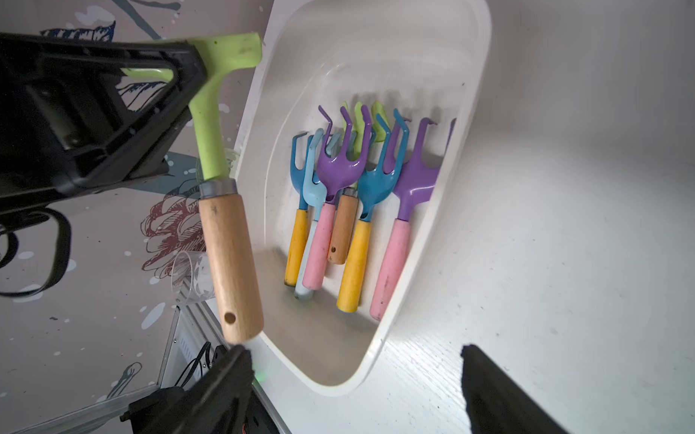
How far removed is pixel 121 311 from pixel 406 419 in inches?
22.89

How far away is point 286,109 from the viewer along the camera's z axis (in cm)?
36.0

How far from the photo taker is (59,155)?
0.116 meters

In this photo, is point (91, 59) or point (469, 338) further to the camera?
point (469, 338)

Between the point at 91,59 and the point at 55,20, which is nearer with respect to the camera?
the point at 91,59

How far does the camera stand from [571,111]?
0.656 ft

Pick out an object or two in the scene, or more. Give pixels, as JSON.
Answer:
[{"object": "rake", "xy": [228, 255]}]

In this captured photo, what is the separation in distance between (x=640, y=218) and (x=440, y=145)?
155 millimetres

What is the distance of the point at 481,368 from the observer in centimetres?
8.1

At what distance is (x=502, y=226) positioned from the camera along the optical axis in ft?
0.729

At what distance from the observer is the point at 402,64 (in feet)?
0.959

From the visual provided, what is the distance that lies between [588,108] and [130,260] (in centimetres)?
71.1

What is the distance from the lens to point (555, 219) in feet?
0.661

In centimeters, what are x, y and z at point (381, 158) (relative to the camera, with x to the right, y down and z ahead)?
(3.8, -6.0, 27.8)

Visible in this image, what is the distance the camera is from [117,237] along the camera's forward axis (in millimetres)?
480

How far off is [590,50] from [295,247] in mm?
342

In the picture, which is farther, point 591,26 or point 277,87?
point 277,87

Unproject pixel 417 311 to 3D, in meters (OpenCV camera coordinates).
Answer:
(0.073, 0.091, 0.263)
